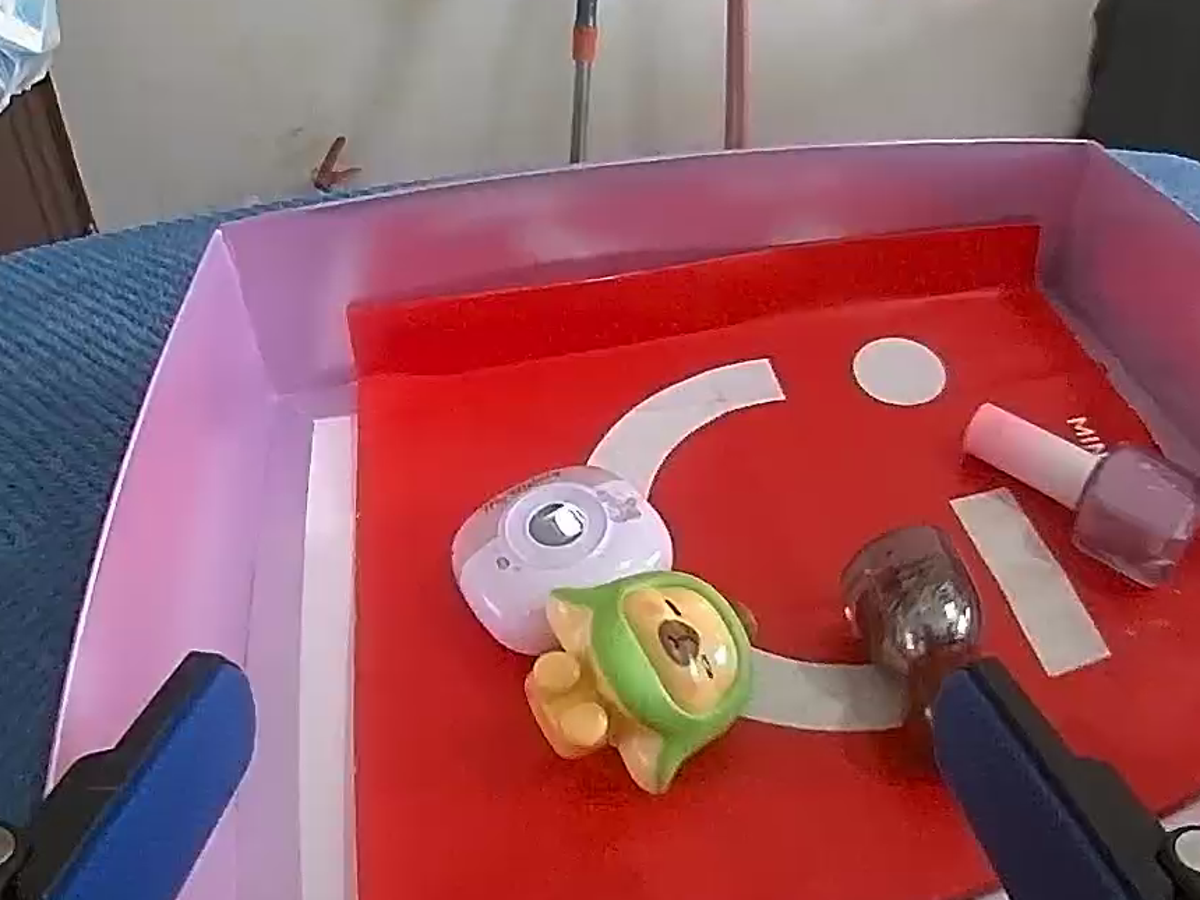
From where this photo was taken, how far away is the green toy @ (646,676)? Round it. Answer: ~0.16 m
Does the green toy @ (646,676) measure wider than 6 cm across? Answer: nope
